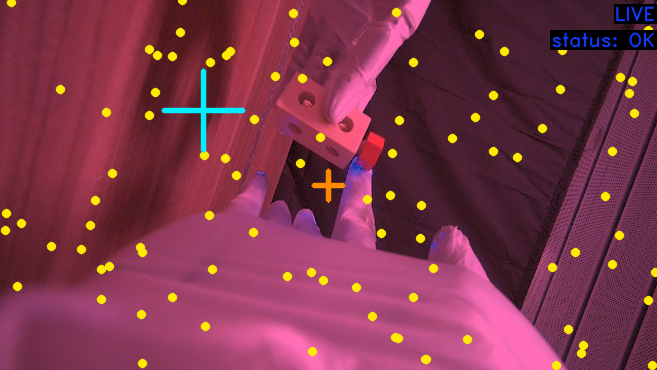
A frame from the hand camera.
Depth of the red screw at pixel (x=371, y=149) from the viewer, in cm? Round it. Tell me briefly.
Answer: Close to 14 centimetres.
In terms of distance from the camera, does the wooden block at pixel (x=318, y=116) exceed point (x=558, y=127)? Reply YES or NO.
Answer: NO
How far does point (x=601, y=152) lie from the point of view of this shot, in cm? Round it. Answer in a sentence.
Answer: The camera is 122 centimetres from point (x=601, y=152).
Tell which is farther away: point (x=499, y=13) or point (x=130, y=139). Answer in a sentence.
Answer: Point (x=499, y=13), it's more distant.
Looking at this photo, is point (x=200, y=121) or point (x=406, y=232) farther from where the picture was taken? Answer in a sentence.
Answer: Point (x=406, y=232) is further away.
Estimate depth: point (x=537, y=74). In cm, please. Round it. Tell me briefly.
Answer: About 68 centimetres from the camera.
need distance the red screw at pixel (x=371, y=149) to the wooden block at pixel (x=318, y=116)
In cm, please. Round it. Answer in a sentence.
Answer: The distance is about 4 centimetres.
